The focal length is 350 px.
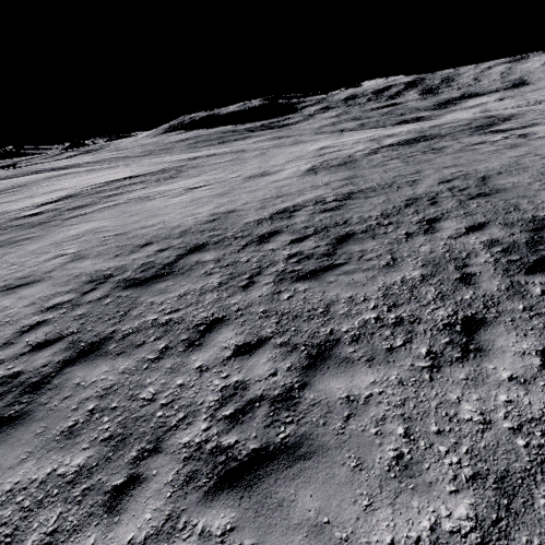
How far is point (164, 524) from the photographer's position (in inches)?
137

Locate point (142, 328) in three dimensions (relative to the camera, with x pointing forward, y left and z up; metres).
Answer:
(6.66, 2.40, -1.02)

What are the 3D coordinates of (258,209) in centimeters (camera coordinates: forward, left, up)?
(1228, 48, 226)

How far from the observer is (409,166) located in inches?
559

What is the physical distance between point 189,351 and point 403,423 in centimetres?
338

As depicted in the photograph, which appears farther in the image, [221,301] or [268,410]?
[221,301]

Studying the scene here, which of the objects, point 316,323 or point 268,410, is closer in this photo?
point 268,410

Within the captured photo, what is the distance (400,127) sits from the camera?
3299 centimetres

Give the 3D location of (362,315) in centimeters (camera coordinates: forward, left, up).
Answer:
(568, -147, -68)

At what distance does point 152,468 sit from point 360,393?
252cm

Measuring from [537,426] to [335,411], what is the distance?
6.73 feet

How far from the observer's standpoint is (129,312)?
7280 mm

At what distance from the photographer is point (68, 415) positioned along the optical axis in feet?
16.6

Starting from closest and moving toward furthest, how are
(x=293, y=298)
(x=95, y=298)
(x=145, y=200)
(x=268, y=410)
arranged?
1. (x=268, y=410)
2. (x=293, y=298)
3. (x=95, y=298)
4. (x=145, y=200)

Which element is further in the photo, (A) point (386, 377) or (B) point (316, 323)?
(B) point (316, 323)

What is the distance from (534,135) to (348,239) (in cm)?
1381

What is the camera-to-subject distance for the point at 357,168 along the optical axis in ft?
51.9

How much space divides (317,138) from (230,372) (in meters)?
35.3

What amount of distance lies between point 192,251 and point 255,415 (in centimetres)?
613

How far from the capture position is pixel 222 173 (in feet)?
73.9

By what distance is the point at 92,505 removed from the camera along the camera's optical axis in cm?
382

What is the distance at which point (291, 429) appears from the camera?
4090 millimetres

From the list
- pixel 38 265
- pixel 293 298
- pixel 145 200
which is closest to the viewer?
pixel 293 298
